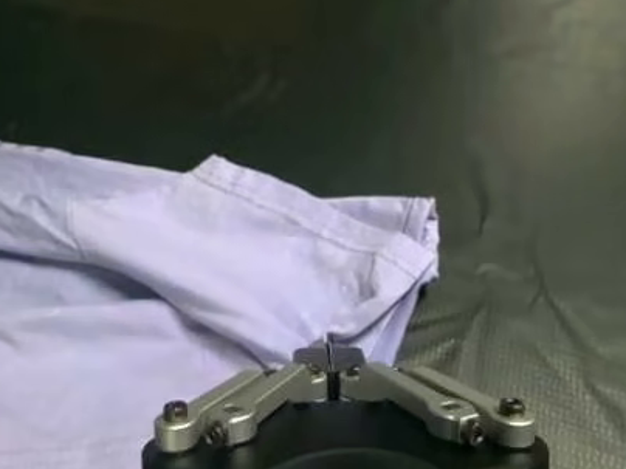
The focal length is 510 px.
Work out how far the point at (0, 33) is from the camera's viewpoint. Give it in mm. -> 475 millimetres
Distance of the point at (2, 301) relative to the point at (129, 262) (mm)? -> 73 millimetres
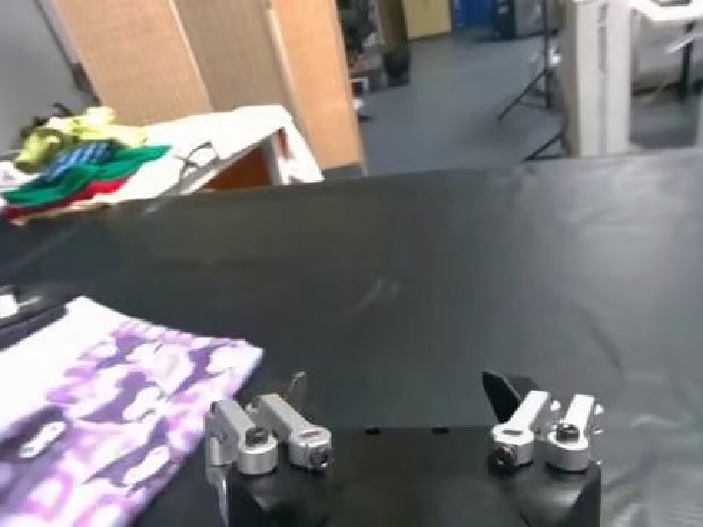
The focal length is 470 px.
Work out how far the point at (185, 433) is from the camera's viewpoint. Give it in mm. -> 296 millimetres
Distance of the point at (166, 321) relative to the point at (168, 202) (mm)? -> 359 millimetres
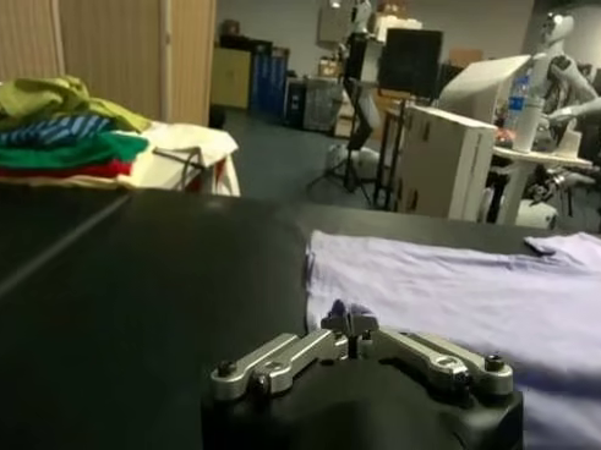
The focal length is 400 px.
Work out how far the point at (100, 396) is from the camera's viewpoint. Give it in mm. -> 263 millimetres
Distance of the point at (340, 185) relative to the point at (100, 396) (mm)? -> 3475 millimetres
